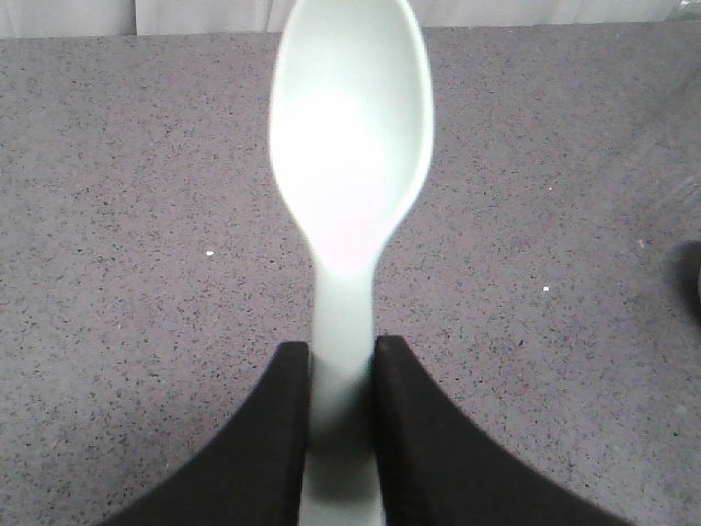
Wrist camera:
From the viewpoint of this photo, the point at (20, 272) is thirty-nine centimetres away.
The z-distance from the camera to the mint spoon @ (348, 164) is fifteen centimetres.
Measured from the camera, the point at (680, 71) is seventy-four centimetres away.
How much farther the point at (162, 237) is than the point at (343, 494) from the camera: thirty-two centimetres.
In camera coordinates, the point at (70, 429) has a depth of thirty-four centimetres.
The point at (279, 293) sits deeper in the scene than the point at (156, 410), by seven centimetres.
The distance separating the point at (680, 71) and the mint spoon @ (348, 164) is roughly seventy-eight centimetres.
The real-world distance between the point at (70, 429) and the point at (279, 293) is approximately seventeen centimetres.
